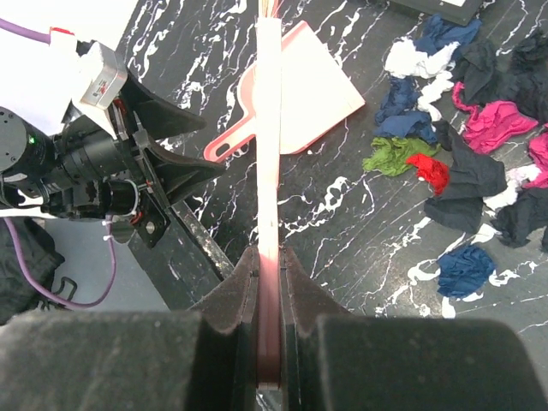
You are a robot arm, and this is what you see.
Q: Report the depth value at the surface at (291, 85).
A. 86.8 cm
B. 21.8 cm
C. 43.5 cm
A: C
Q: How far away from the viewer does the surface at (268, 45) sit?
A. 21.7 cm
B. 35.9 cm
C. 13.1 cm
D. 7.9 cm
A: C
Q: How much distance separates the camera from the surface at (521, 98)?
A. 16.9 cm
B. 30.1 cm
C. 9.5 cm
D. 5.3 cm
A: B
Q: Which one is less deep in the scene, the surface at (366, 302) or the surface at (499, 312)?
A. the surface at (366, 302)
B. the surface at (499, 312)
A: B
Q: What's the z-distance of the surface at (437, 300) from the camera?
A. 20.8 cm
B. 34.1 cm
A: B
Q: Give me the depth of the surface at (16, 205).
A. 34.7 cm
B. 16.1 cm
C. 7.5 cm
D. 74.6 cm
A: A
